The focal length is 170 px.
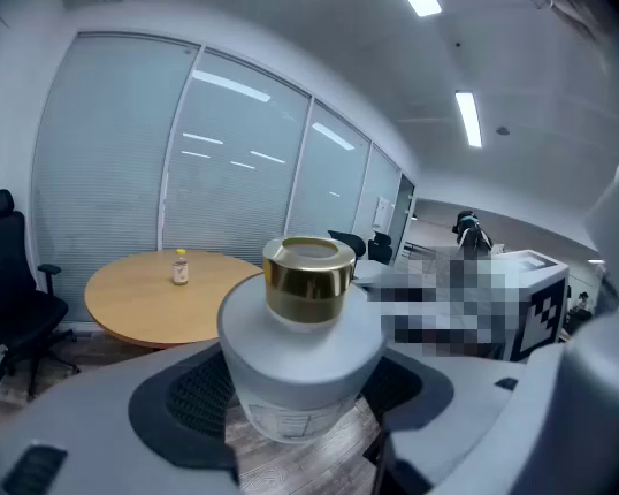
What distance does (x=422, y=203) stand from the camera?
3662mm

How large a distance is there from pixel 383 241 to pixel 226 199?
200.5 cm

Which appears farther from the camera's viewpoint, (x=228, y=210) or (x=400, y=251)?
(x=400, y=251)

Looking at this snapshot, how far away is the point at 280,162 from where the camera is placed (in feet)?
4.838

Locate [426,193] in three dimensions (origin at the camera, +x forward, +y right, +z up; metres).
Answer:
(3.420, 2.589, 1.196)

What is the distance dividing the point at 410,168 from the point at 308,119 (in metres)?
2.563

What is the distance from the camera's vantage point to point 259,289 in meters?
0.068

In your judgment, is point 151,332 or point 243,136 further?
point 243,136

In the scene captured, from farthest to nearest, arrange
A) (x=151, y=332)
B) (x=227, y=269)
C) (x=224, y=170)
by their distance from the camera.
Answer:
(x=224, y=170) > (x=227, y=269) > (x=151, y=332)

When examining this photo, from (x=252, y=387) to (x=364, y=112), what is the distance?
274.2cm

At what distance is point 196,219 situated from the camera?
3.842 ft

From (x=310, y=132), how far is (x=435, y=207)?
11.258ft

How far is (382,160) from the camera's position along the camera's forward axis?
2.462 meters

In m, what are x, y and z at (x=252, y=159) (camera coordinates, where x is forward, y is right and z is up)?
(1.315, -0.463, 0.736)

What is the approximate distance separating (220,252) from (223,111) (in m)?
1.146

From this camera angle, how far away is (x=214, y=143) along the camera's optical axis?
109.3 centimetres

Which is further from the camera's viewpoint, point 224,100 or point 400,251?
point 400,251

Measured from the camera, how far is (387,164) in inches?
100.86

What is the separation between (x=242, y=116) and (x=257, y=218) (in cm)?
86.1

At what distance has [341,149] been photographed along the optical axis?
73.96 inches

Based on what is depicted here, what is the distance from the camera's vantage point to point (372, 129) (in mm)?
2118

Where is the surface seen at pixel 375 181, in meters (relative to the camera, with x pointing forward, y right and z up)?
(2.463, 0.995, 0.995)

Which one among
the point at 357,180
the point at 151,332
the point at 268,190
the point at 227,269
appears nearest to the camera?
the point at 151,332
